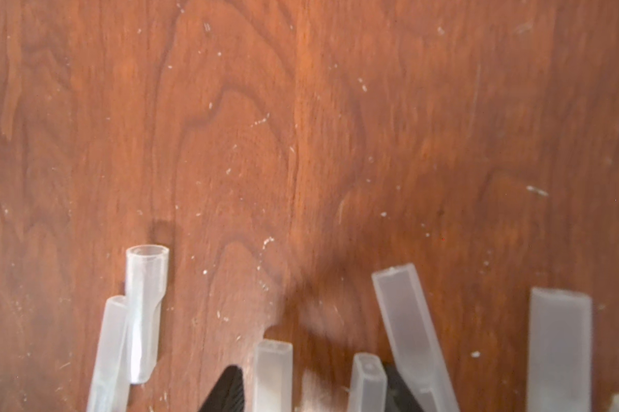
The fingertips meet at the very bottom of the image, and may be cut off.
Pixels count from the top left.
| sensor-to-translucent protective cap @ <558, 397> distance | 8 cm |
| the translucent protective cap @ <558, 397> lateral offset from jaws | right 6 cm |
